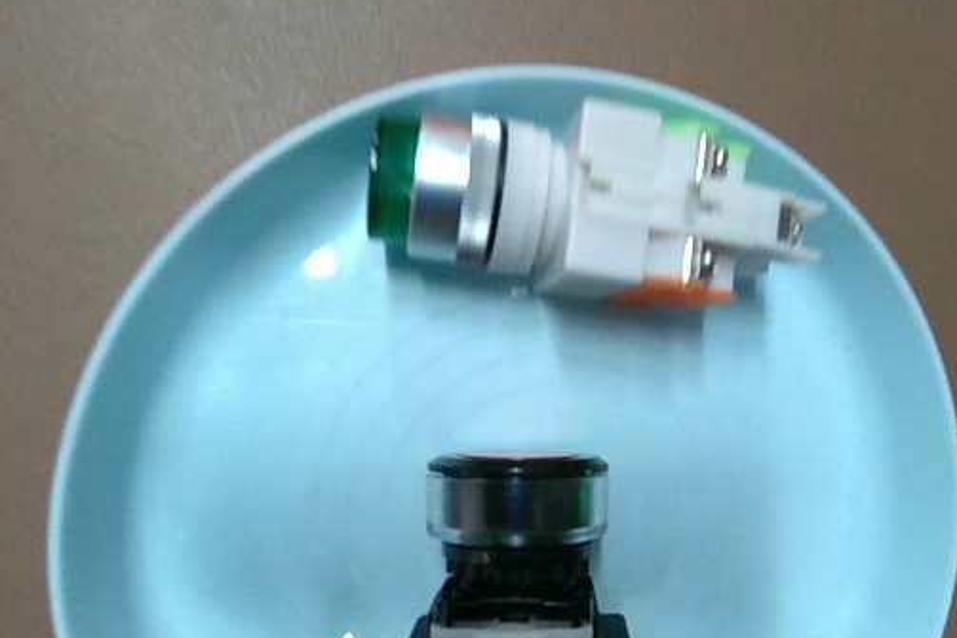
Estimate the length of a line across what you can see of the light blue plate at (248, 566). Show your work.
Actual size ≈ 17.9 cm
Edge pixels: (68, 424), (952, 407)
Apparent size = √((952 − 68)² + (424 − 407)²) = 884 px
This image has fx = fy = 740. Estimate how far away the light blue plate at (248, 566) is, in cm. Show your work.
Distance = focal length × actual size ÷ apparent size = 740 × 17.9 ÷ 884 = 15.0 cm
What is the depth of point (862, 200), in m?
0.181
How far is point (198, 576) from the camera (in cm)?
14.8
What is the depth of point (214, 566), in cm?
14.9
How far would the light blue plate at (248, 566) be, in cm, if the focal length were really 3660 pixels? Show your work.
Distance = focal length × actual size ÷ apparent size = 3660 × 17.9 ÷ 884 = 74.1 cm
